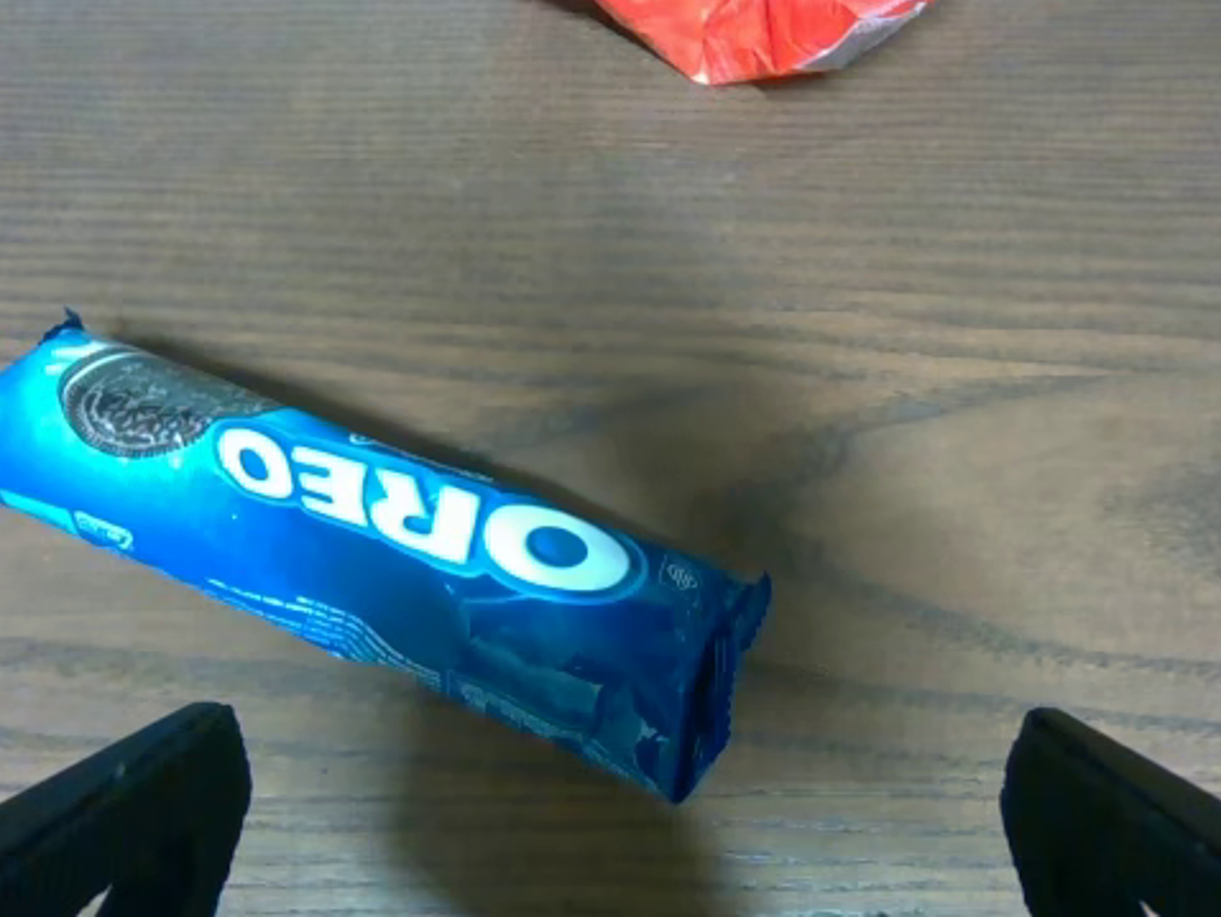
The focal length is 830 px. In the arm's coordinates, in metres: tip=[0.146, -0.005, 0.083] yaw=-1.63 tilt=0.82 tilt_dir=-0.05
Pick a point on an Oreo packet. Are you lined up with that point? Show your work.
Oreo packet: at (576, 627)
Spot straight below the gripper: (616, 759)
Error right in the image ≈ -0.007 m
Error up in the image ≈ 0.024 m
Image right, in the arm's axes = (cos(yaw), sin(yaw)) = (cos(-1.63), sin(-1.63)) = (-0.059, -0.998)
Image up, in the arm's axes = (-sin(yaw), cos(yaw)) = (0.998, -0.059)
Move = error right × image right + error up × image up = -0.007 × (-0.059, -0.998) + 0.024 × (0.998, -0.059) = (0.024, 0.006) m
Goal = tip + move = (0.146, -0.005) + (0.024, 0.006) = (0.170, 0.001) m
Length of the move = √(0.024² + 0.006²) = 0.025 m
Lined up (within 0.02 m)? 0.025 ≥ 0.02, so no
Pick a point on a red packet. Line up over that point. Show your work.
Red packet: at (734, 39)
Spot straight below the gripper: (616, 759)
Error right in the image ≈ 0.033 m
Error up in the image ≈ 0.195 m
Image right, in the arm's axes = (cos(yaw), sin(yaw)) = (cos(-1.63), sin(-1.63)) = (-0.059, -0.998)
Image up, in the arm's axes = (-sin(yaw), cos(yaw)) = (0.998, -0.059)
Move = error right × image right + error up × image up = 0.033 × (-0.059, -0.998) + 0.195 × (0.998, -0.059) = (0.193, -0.044) m
Goal = tip + move = (0.146, -0.005) + (0.193, -0.044) = (0.339, -0.049) m
Length of the move = √(0.193² + (-0.044)²) = 0.198 m
Lined up before the move (within 0.02 m)? 0.198 ≥ 0.02, so no
